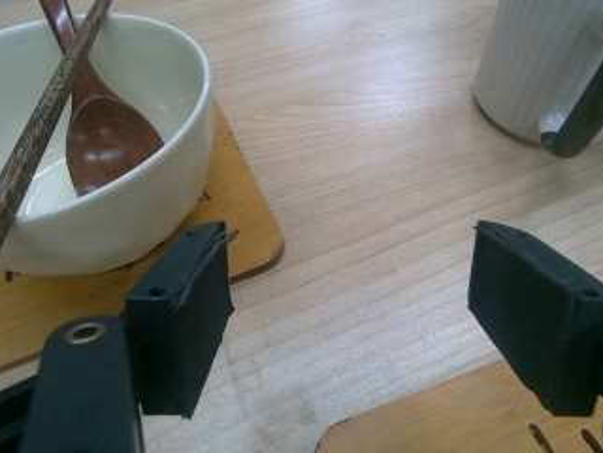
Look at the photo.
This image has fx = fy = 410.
the white bowl seen at column 142, row 180 vs the brown spoon seen at column 100, row 133, which is further away
brown spoon
hey which is further back, the wooden coaster seen at column 249, row 234 or the spot at column 134, row 191
wooden coaster seen at column 249, row 234
Is the dark handle seen at column 598, row 85 farther from the camera than the spot at column 76, row 404, or is it the other way around?
dark handle seen at column 598, row 85
Looking at this photo, what's the depth of the spot at column 560, row 93? I need it in inches. Just the number.
7.5
Tell which is farther away: the spot at column 598, row 268 or the spot at column 421, row 89.
spot at column 421, row 89
Along the viewing direction, how far away is the spot at column 453, row 308? I need it in inches. Just the number.
6.6
What is the depth value of the spot at column 300, row 314? I need it in inches. Just the number.
6.7
